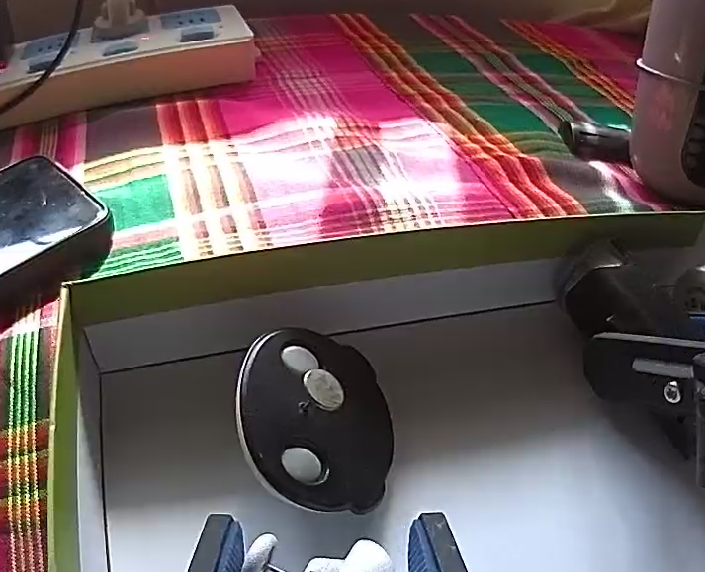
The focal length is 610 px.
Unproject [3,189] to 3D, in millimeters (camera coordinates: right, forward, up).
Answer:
(-138, 214, 43)

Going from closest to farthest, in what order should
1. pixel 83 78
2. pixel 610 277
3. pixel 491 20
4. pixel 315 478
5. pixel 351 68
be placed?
pixel 315 478 < pixel 610 277 < pixel 83 78 < pixel 351 68 < pixel 491 20

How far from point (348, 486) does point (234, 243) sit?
0.105 meters

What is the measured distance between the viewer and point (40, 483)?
0.135 m

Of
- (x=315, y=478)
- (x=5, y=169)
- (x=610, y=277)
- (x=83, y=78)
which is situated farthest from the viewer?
(x=83, y=78)

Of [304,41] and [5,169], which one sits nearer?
[5,169]

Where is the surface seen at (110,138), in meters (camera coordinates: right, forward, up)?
(-0.111, 0.264, 0.072)

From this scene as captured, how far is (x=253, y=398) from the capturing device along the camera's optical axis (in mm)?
129

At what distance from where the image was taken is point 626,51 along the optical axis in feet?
1.442

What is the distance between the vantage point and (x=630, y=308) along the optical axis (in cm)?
15.9

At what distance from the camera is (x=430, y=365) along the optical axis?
0.558ft

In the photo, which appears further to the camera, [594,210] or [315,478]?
[594,210]

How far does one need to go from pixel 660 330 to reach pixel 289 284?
102mm

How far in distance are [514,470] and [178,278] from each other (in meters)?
0.098

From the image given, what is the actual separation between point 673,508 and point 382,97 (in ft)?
0.790

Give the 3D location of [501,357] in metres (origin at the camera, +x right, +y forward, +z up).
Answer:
(0.044, 0.174, -0.020)

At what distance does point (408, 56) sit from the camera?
36.1cm

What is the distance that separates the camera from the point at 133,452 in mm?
142

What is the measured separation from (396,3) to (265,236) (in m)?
0.347

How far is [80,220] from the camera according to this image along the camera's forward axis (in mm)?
199

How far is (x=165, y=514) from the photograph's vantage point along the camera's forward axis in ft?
0.430

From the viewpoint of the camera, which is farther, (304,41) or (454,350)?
(304,41)

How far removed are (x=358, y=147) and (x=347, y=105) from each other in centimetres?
4.8
